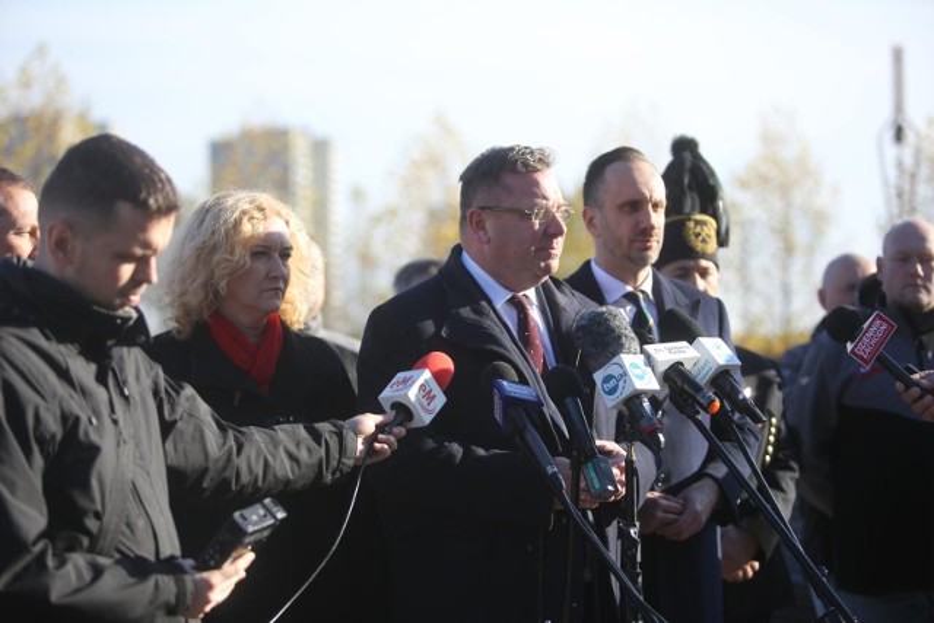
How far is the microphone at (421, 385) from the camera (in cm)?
887.5
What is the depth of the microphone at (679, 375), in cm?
902.3
